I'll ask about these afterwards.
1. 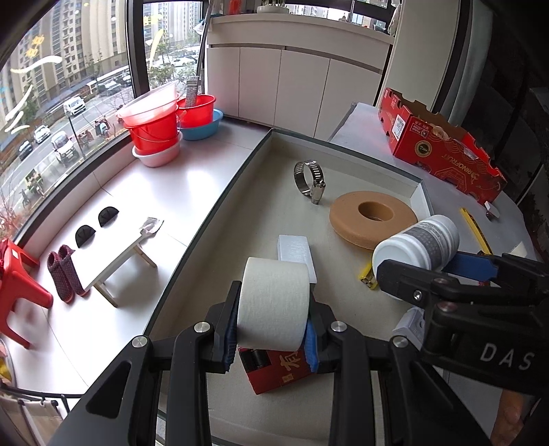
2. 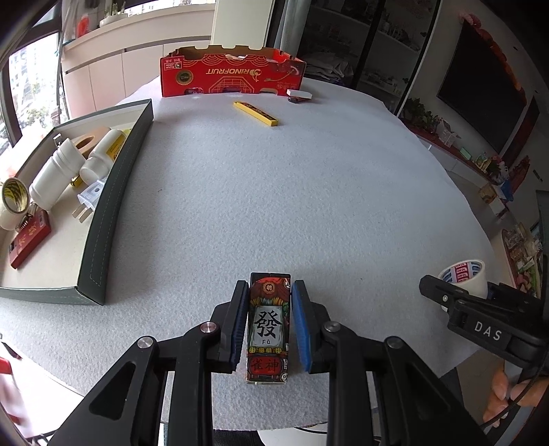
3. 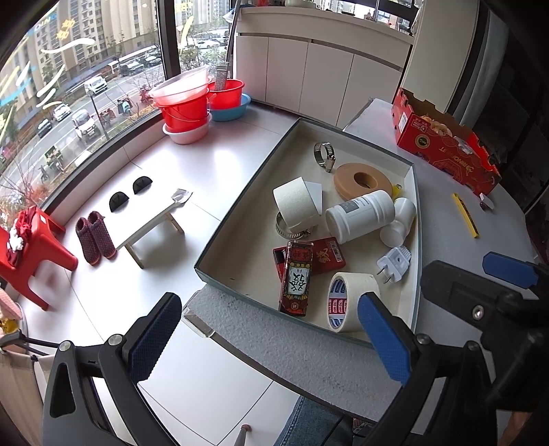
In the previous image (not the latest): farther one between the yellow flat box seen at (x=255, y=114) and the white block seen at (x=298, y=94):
white block
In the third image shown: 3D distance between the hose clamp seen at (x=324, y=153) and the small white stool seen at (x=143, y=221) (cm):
64
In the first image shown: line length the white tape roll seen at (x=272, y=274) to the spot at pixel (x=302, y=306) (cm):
2
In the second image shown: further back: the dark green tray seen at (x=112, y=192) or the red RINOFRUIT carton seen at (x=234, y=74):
red RINOFRUIT carton
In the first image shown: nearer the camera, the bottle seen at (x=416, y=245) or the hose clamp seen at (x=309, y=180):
bottle
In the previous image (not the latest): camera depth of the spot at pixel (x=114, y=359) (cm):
9
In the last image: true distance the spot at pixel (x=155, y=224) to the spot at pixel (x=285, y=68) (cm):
124
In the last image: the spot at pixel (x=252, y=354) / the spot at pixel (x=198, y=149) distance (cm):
124
